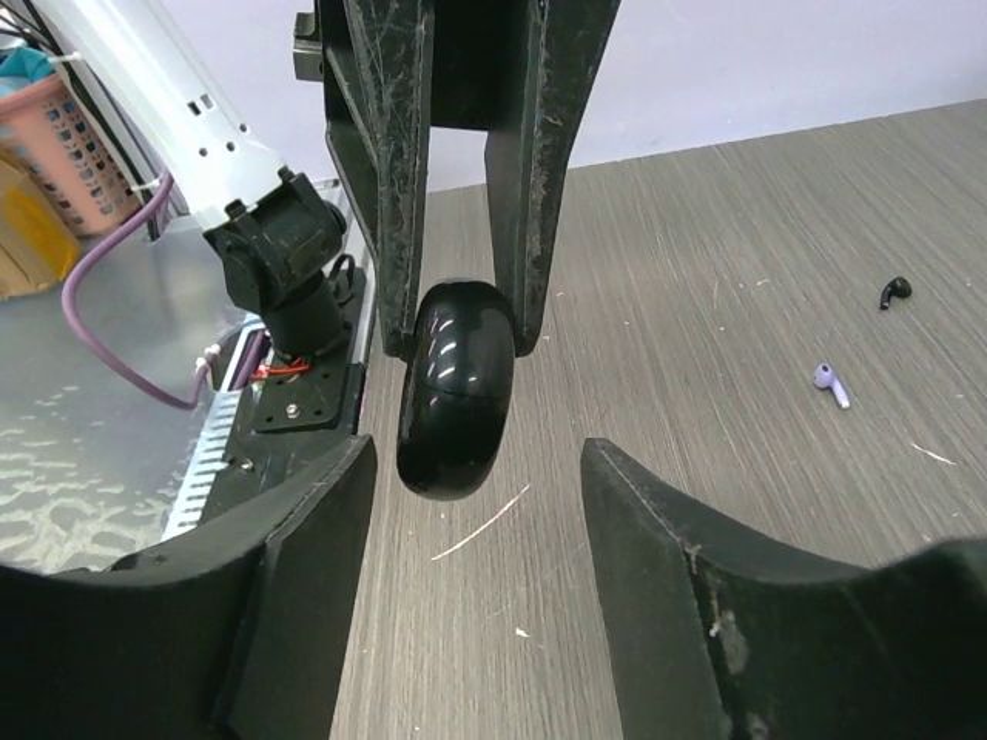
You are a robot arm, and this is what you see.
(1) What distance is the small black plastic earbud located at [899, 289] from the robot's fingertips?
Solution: 17.5 in
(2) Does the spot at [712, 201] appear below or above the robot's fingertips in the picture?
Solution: above
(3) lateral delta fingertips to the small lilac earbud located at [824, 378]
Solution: 9.1 in right
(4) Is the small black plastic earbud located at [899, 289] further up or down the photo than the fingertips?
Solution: up
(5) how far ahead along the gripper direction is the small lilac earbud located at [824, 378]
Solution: 7.0 in
